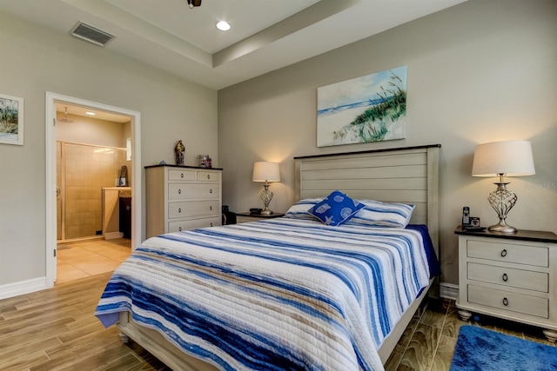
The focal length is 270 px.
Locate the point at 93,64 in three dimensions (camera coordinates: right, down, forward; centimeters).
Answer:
(-220, -144, 323)

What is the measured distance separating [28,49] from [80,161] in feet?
11.2

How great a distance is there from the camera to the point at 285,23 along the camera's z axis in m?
3.02

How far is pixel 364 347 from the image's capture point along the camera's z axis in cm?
100

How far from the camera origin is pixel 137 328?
5.41ft

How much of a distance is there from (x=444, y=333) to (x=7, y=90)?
172 inches

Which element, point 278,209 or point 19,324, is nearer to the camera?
point 19,324

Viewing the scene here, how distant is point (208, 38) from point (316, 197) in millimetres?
2401

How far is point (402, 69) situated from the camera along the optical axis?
2.83 meters

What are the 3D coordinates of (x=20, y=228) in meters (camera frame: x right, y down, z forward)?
(-2.58, 0.43, 2.71)

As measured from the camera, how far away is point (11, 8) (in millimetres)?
2568

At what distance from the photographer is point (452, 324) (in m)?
2.07

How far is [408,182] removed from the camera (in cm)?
273

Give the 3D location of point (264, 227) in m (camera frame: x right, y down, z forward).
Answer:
(-0.13, 0.37, 2.37)

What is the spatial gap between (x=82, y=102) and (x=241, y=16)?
2.07 metres

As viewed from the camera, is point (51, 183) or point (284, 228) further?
point (51, 183)

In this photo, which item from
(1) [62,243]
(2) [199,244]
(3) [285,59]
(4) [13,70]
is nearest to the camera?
(2) [199,244]

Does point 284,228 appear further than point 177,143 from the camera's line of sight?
No

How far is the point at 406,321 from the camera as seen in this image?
175cm

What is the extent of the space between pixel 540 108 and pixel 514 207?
2.74 ft

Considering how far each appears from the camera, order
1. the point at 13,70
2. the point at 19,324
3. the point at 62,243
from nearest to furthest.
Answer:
the point at 19,324 < the point at 13,70 < the point at 62,243

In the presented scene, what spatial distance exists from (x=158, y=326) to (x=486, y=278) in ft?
7.60

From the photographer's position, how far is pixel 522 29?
2.29m
